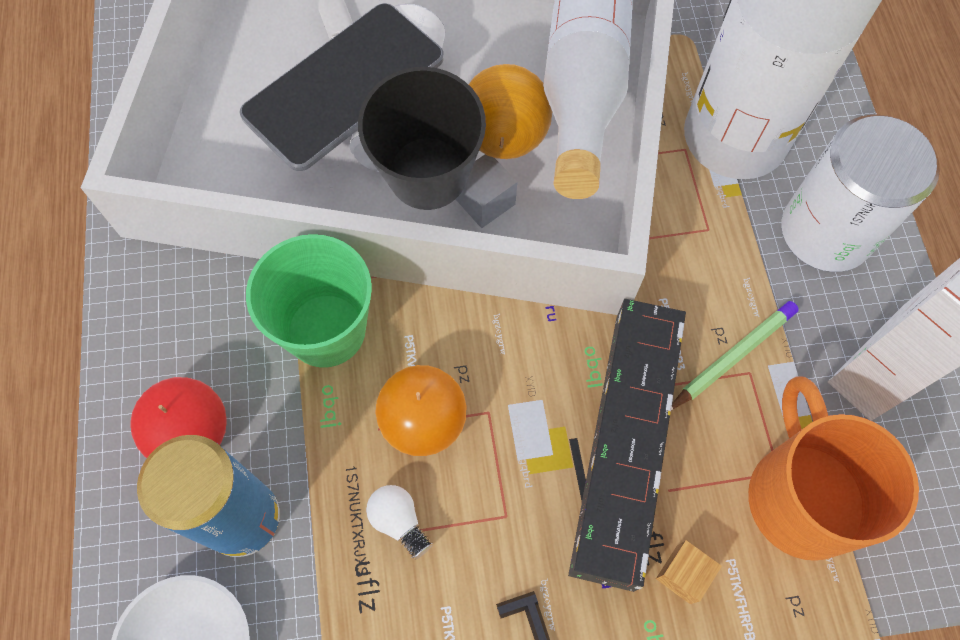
| viewer distance to the pencil at (736, 354) | 63.5 cm. |
| real distance the pencil at (736, 354) to the cup at (311, 298) | 32.0 cm. |
| depth reading for the cup at (311, 298) | 65.4 cm. |
